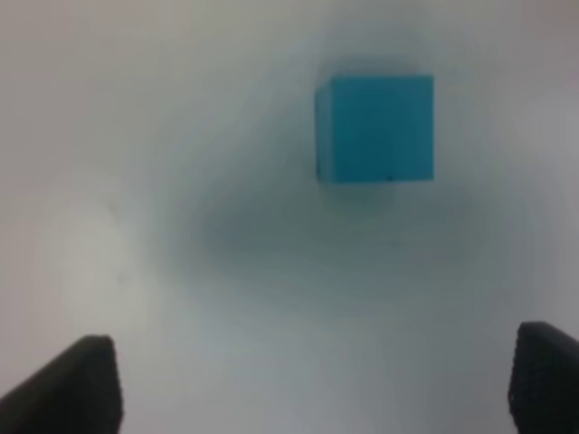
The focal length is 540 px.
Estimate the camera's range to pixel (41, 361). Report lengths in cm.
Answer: 21.7 centimetres.
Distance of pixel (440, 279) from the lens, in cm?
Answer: 22.8 centimetres.
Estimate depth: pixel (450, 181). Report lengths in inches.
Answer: 8.9 inches.
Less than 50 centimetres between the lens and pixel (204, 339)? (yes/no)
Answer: Yes.
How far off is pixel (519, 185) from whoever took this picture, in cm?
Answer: 22.9 centimetres.
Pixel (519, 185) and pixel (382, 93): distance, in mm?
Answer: 77 millimetres.
